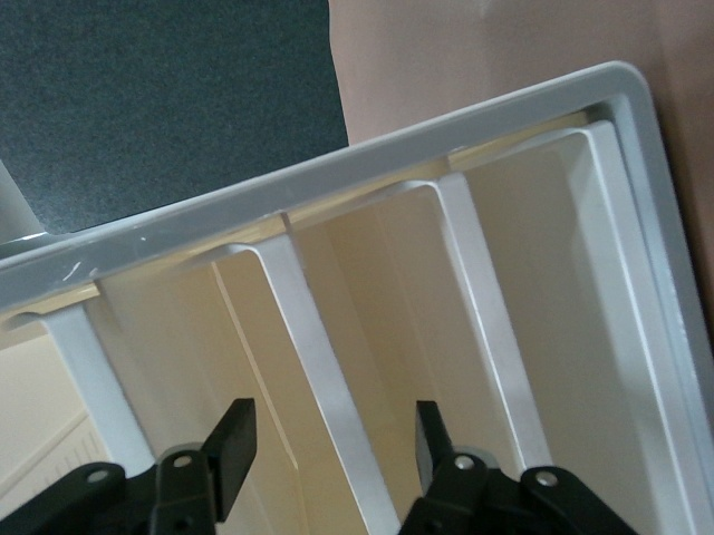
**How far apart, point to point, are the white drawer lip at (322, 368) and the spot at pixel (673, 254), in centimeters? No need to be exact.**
About 15 centimeters, straight-line.

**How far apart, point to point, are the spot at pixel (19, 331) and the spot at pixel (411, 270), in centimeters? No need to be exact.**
About 16 centimeters, straight-line.

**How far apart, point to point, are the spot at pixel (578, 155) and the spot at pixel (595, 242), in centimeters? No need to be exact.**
About 4 centimeters, straight-line.

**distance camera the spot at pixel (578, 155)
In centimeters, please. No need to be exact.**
Estimated at 18 centimeters.

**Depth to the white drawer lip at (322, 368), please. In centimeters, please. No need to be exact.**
15 centimeters from the camera.

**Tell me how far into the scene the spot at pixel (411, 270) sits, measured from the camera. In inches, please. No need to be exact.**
That's 9 inches.

